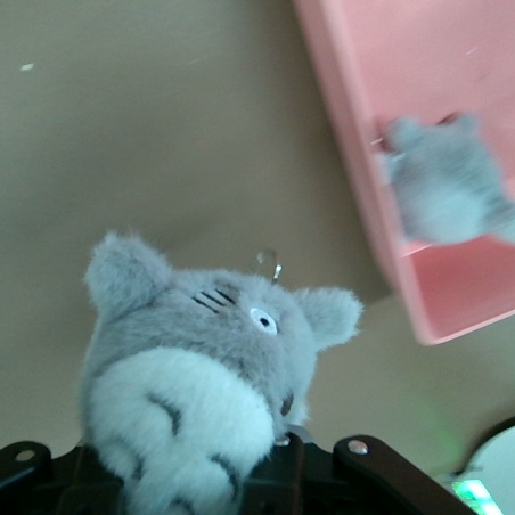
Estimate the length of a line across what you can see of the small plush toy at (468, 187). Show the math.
Actual size ≈ 8.8 cm
Endpoints: (468, 114), (468, 239)
Apparent size = 239 − 114 = 125 px
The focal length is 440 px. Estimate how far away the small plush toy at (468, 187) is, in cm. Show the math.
Depth = focal length × actual size / apparent size = 440 × 8.8 / 125 = 31.0 cm
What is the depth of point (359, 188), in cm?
35.0
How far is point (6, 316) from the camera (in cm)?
38.7
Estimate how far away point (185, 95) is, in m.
0.318
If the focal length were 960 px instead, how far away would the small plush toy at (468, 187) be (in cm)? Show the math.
Depth = focal length × actual size / apparent size = 960 × 8.8 / 125 = 67.6 cm
